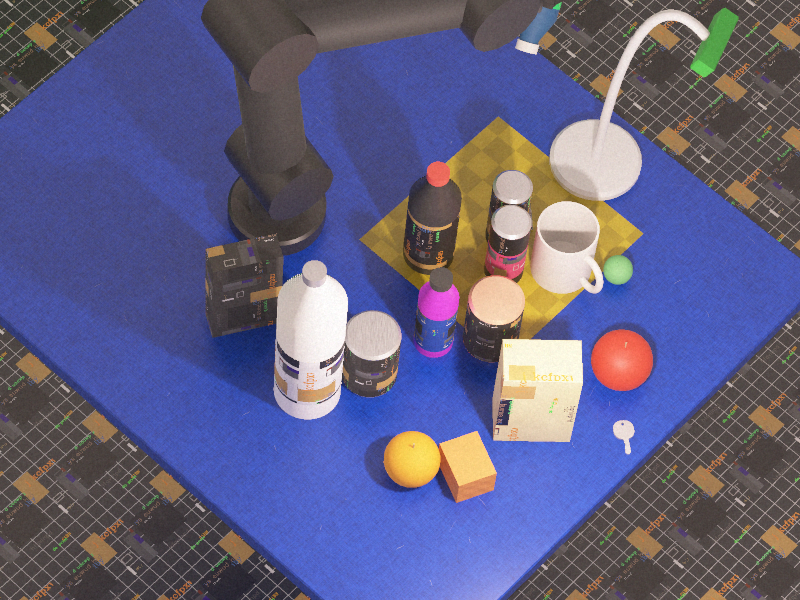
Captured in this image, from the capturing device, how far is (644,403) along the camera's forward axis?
4.164 m

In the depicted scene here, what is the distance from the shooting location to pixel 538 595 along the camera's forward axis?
503.3 centimetres

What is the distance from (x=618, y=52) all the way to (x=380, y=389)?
5.206 feet

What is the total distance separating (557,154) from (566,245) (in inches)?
5.40

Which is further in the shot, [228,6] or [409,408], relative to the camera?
[409,408]

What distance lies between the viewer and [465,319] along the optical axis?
163.30 inches

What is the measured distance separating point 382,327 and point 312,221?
0.765ft

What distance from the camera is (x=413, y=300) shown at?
422.2cm

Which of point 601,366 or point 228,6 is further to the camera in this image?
point 601,366

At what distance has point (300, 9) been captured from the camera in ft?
12.600

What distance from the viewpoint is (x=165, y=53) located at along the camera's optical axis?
4.395 metres

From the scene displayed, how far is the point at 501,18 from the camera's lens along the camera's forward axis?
154.00 inches

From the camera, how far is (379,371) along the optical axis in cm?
408.2

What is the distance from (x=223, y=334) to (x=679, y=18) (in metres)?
0.735

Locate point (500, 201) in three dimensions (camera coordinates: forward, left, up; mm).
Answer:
(4157, -132, 129)

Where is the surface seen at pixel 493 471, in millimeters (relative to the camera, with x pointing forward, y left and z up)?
(4047, -120, -219)
